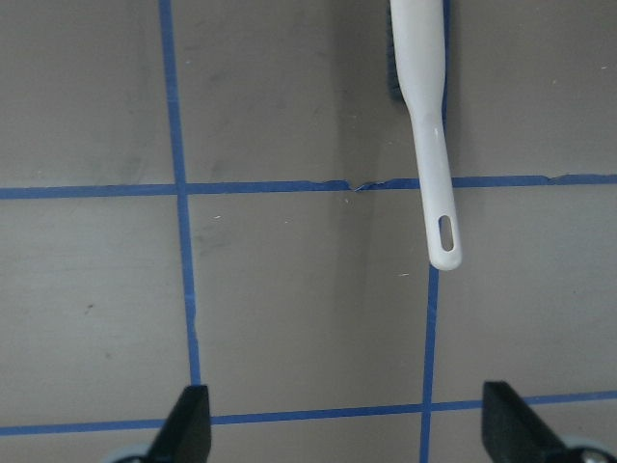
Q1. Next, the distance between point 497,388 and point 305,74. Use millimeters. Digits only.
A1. 321

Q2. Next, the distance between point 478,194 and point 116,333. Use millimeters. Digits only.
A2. 375

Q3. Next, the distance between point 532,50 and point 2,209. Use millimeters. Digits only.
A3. 499

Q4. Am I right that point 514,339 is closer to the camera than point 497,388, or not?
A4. nope

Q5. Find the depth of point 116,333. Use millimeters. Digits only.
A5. 432

